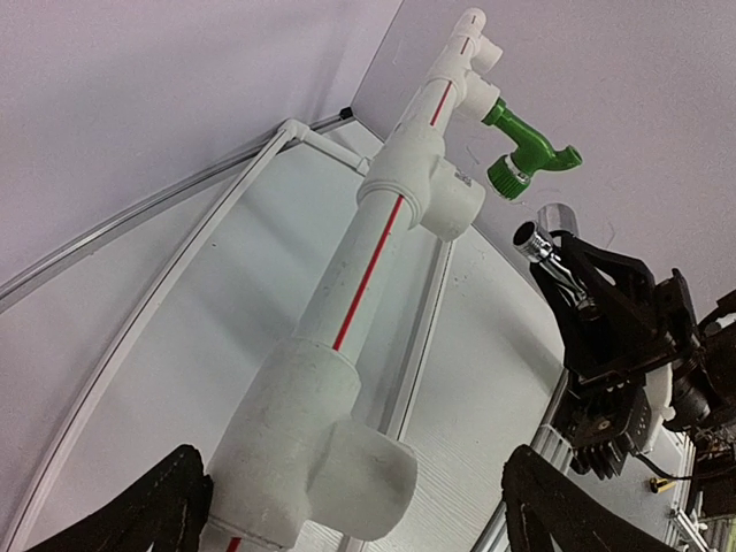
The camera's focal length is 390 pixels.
Query: From the camera, how far is the pipe at (380,230)?
Options: 24.7 centimeters | 15.9 centimeters
Result: 15.9 centimeters
Query: From the camera, how far is the spot at pixel (497,445)?
Options: 57.1 centimeters | 85.3 centimeters | 127.3 centimeters
Result: 57.1 centimeters
Query: From the camera, how far is the spot at pixel (621,535)?
Options: 10.5 centimeters | 22.7 centimeters | 2.3 centimeters | 4.9 centimeters
Result: 4.9 centimeters
Query: From the camera, how far is the spot at pixel (84,266)?
Options: 47.0 centimeters | 24.5 centimeters
Result: 47.0 centimeters
Query: From the camera, how far is the spot at pixel (337,132)?
Options: 24.0 centimeters | 81.8 centimeters | 44.3 centimeters
Result: 81.8 centimeters
Query: From the camera, how far is the spot at pixel (549,64)?
Options: 57.0 centimeters | 193.3 centimeters | 105.0 centimeters
Result: 57.0 centimeters
Query: what is distance of the spot at pixel (610,406) to the camera
Options: 30.7 centimeters | 17.7 centimeters
Result: 17.7 centimeters
Query: Depth to the spot at pixel (120,477), please.
Options: 35.9 centimeters | 60.3 centimeters | 12.7 centimeters | 21.4 centimeters
Result: 35.9 centimeters
